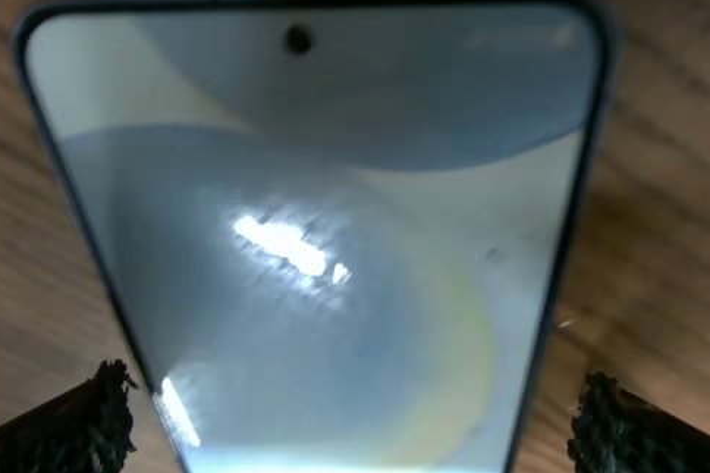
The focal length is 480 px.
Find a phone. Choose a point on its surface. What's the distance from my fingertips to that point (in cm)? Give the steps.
Where the fingertips would meet: pixel (354, 403), depth ≈ 9.5 cm
Phone: pixel (320, 146), depth ≈ 6.7 cm
Ahead = object depth − fingertip depth = 6.7 − 9.5 = -2.8 cm
Right of the fingertips ≈ -0.4 cm
Down from the fingertips ≈ -4.6 cm
Straight-line distance = √(ahead² + right² + down²) = √((-2.8)² + (-0.4)² + (-4.6)²) = 5.4 cm
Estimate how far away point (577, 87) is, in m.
0.06
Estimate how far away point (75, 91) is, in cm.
6.4
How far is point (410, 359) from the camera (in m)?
0.09
